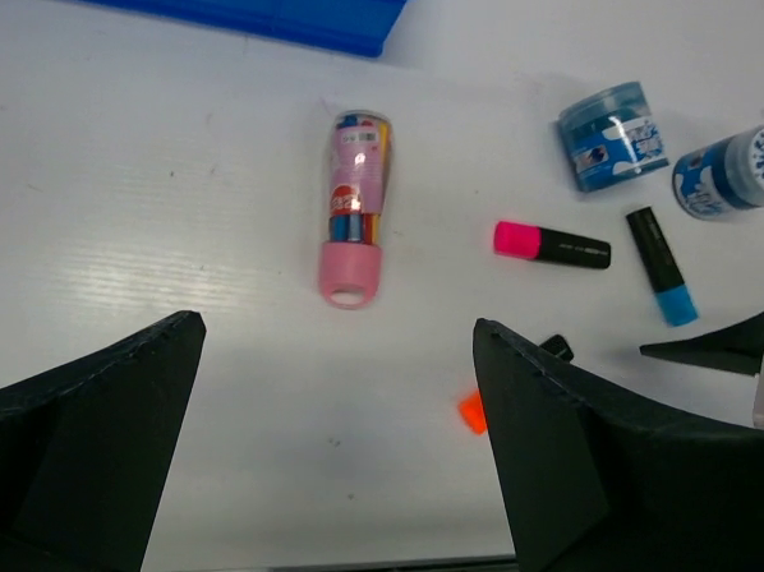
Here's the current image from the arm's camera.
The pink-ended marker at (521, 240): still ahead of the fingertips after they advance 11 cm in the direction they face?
yep
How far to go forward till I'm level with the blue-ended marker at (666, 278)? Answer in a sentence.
Only counting the approach direction, the blue-ended marker at (666, 278) is forward of the fingertip plane by 18.5 cm.
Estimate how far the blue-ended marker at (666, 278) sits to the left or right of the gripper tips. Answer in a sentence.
For the fingers to line up with the blue-ended marker at (666, 278), the hand should shift 27.0 cm right.
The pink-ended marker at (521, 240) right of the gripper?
yep
